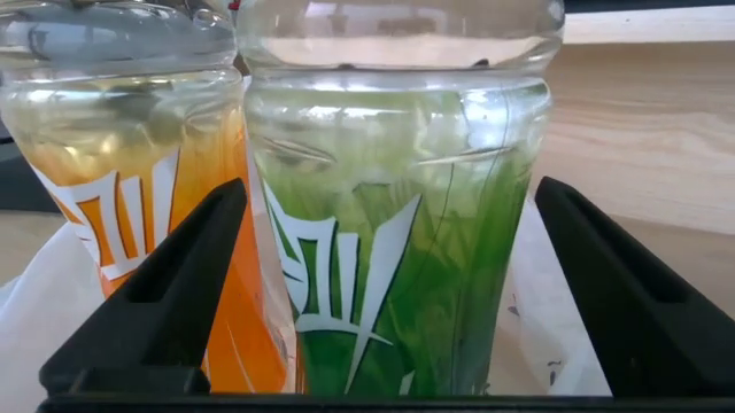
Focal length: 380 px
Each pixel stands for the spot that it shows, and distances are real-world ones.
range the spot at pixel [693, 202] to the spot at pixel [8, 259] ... 60.2 cm
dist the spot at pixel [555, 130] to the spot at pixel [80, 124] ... 37.5 cm
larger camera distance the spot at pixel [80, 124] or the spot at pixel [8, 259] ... the spot at pixel [8, 259]
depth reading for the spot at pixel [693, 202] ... 33.9 cm
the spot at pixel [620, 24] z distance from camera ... 22.6 cm
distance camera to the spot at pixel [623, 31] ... 23.0 cm
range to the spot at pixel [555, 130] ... 36.7 cm
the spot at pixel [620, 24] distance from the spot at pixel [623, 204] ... 20.0 cm
